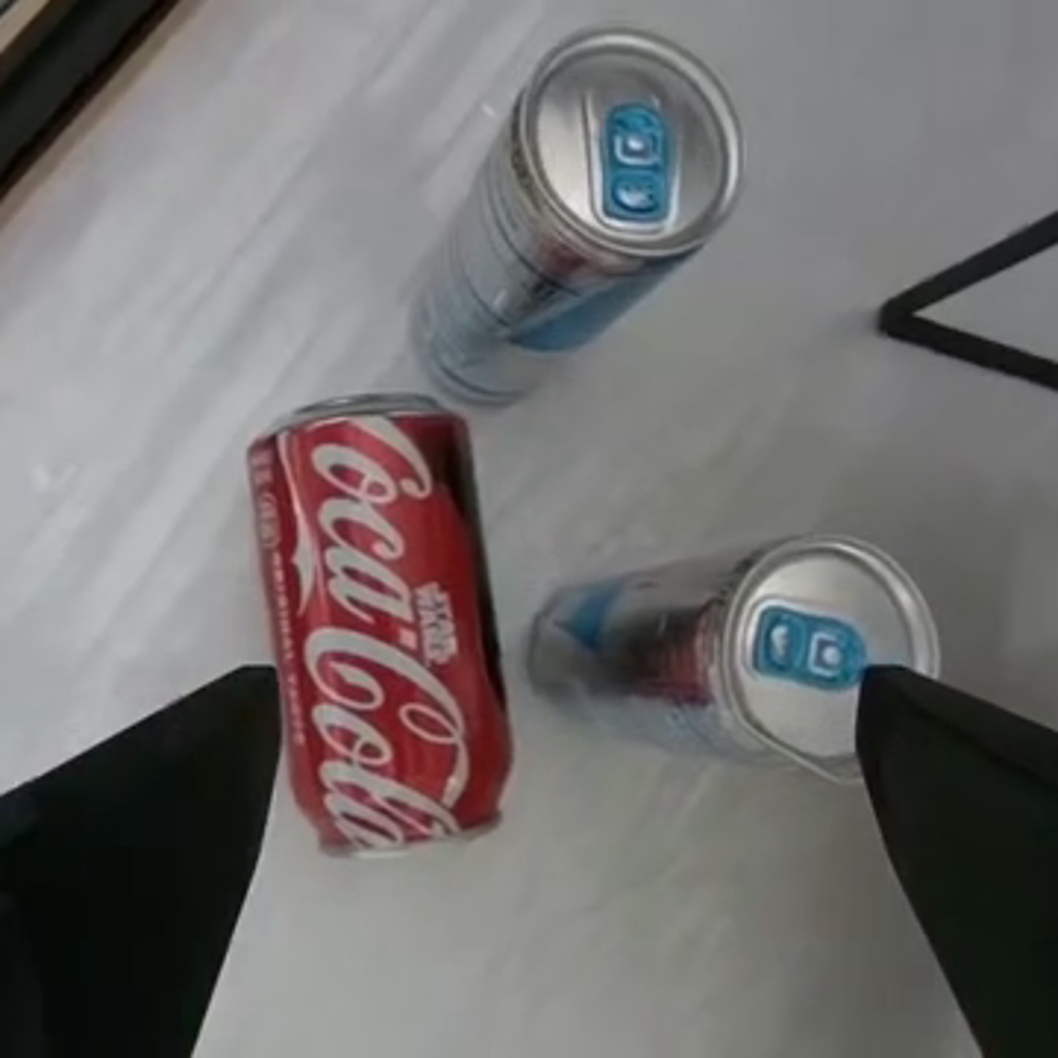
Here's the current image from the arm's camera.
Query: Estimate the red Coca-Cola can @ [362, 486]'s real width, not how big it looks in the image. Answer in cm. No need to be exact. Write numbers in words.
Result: six centimetres
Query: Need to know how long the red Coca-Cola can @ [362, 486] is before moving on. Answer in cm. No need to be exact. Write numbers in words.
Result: twelve centimetres
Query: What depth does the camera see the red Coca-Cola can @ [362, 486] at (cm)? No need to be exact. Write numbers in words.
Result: twenty-five centimetres
